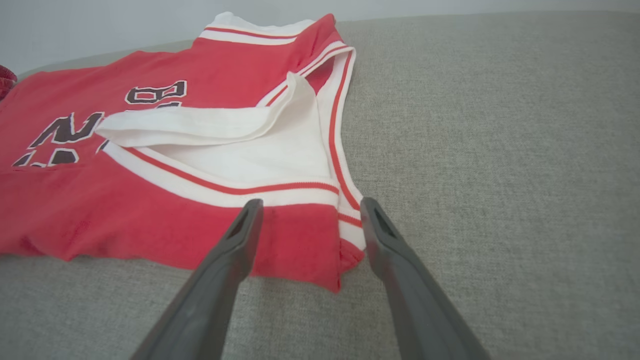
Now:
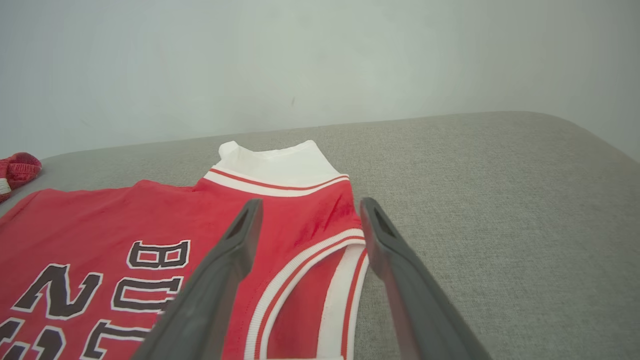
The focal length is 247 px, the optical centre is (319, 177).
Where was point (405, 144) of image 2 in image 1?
[461, 46]
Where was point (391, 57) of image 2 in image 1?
out of view
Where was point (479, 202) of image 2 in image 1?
[572, 139]
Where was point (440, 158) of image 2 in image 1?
[513, 69]
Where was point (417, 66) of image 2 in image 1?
out of view
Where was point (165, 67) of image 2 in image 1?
out of view
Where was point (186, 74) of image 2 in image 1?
out of view
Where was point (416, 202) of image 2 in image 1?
[475, 133]
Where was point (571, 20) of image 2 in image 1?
out of view
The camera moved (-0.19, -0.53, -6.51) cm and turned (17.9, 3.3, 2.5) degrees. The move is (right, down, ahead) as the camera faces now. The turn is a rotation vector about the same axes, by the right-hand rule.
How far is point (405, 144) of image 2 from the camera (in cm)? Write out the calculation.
In image 1: (461, 46)
Lens distortion: small
Corrected for the turn = (461, 46) rotated by (-17.9, -3.3, -2.5) degrees = (426, 131)
Disparity in x = 426 - 405 = 21 px
Pixels from centre = 426 - 319 = 107 px
Depth = (focal length · move right - pixels from centre · move ahead) / disparity = (247 · (-0.19) - 107 · (-6.51)) / 21 = (-46.93 - (-696.57)) / 21 = 649.64 / 21 = 30.9 cm
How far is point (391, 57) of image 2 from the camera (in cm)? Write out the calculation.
In image 1: out of view, so can't triangulate
Depth by eye ≈ 45.6 cm
